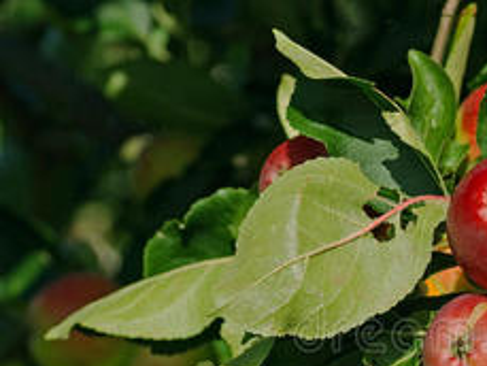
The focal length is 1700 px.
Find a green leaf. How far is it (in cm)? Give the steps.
Position in the image: (320, 256)
Opposite edges: (220, 294), (443, 209)
Span in the image = √((443 - 220)² + (294 - 209)²) = 239 px
True span ≈ 10.5 cm
Distance = focal length · true span / span in the image = 1700 · 10.5 / 239 = 74.7 cm
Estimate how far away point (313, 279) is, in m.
0.741
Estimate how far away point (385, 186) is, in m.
0.797
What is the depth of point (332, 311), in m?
0.742
